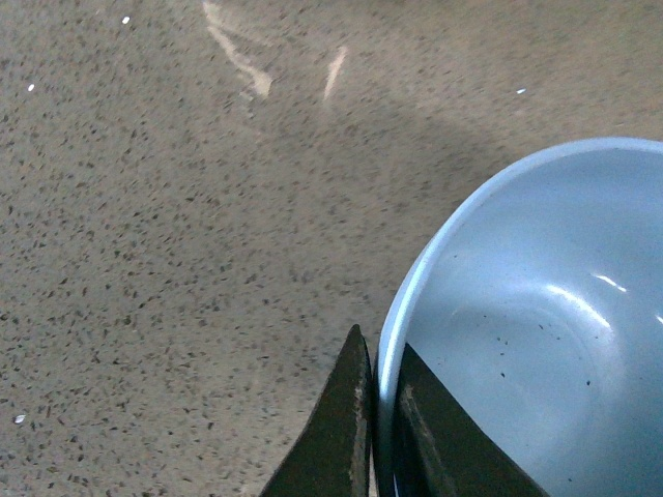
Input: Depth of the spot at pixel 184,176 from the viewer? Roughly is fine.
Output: 18 centimeters from the camera.
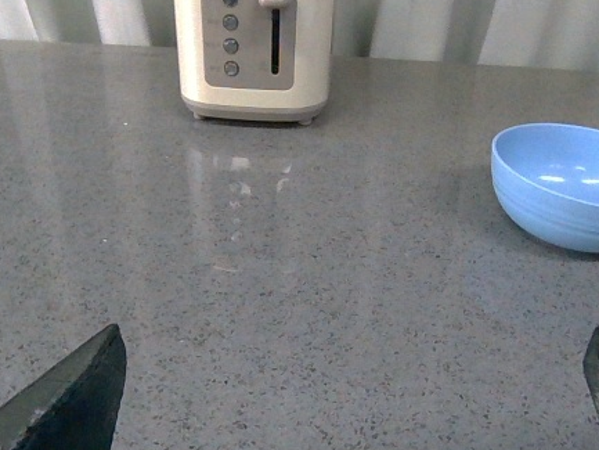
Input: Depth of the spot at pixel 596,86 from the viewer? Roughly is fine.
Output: 74 centimeters from the camera.
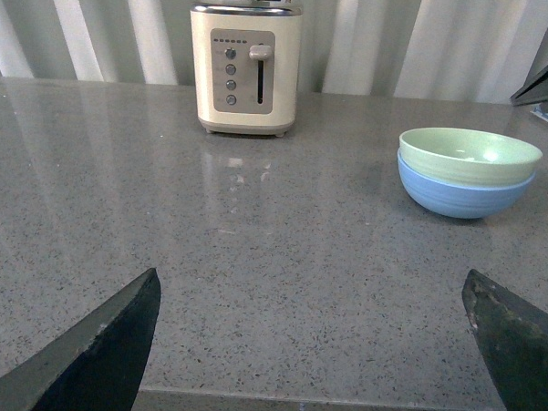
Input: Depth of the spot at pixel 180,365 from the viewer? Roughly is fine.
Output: 23 centimeters from the camera.
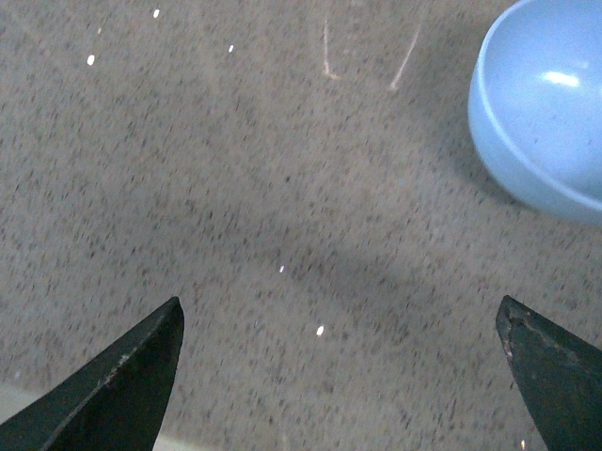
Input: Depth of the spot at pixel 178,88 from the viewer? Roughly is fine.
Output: 25 centimeters from the camera.
